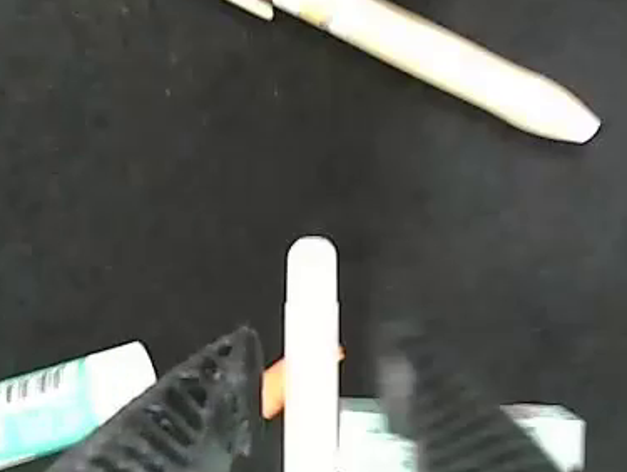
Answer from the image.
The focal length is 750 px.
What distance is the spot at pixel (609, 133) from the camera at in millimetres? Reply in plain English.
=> From the viewpoint of this photo, the spot at pixel (609, 133) is 197 millimetres away.
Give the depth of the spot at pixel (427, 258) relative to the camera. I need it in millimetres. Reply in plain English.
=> The spot at pixel (427, 258) appears at a camera distance of 196 millimetres.
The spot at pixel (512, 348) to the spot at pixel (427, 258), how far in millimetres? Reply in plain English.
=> Straight-line distance, the spot at pixel (512, 348) to the spot at pixel (427, 258): 34 millimetres.
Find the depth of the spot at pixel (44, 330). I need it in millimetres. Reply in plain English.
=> The range from the camera to the spot at pixel (44, 330) is 193 millimetres.
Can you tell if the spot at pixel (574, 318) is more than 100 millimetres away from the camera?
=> yes
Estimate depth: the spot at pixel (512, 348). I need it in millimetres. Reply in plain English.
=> From the viewpoint of this photo, the spot at pixel (512, 348) is 198 millimetres away.
